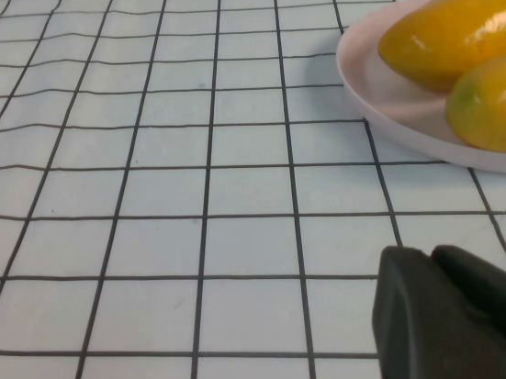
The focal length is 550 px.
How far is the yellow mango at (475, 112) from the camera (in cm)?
27.5
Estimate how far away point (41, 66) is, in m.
0.42
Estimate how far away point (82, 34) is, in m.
0.46
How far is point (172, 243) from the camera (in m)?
0.28
